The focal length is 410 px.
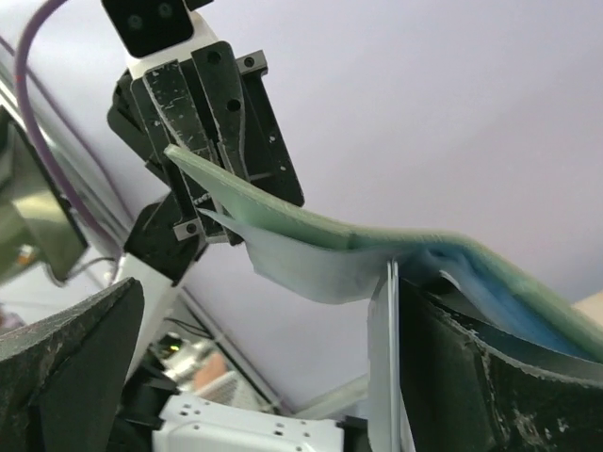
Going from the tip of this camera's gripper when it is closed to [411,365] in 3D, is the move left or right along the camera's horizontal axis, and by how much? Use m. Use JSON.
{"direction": "right", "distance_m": 0.046}

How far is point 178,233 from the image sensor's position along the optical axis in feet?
0.789

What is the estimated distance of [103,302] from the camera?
0.359ft

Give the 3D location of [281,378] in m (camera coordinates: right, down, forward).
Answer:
(-0.040, 0.295, 0.787)

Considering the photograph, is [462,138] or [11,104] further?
[11,104]

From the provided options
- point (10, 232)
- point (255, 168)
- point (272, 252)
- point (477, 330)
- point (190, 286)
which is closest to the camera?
point (477, 330)

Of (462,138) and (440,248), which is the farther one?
(462,138)

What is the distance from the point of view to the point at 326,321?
731mm

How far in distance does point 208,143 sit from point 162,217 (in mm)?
146

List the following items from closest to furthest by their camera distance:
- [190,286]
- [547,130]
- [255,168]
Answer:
[255,168] < [547,130] < [190,286]

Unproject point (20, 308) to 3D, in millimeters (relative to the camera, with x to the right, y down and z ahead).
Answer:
(-2401, 705, 3289)

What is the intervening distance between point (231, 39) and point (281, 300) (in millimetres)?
436

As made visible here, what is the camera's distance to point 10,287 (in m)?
3.271

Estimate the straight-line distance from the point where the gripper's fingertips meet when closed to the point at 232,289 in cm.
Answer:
60.5

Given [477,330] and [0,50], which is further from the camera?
[0,50]

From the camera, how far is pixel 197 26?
23.7 cm

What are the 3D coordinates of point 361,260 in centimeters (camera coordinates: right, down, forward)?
(1.6, 0.9, 11.0)

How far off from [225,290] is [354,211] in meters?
0.276

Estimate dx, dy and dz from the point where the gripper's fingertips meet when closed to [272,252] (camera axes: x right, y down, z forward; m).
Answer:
(0.006, -0.014, -0.030)

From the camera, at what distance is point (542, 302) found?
9.9 centimetres

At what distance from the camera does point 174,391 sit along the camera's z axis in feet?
1.483

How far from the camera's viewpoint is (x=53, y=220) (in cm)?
60.8

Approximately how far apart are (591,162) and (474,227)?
17.1cm

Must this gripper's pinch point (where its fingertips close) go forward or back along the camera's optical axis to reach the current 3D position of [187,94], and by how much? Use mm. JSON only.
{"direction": "forward", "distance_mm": 62}

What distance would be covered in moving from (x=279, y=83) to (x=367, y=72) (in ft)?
0.423

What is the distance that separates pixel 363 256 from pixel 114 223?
0.690 meters

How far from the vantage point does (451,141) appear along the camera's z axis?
1.972 feet
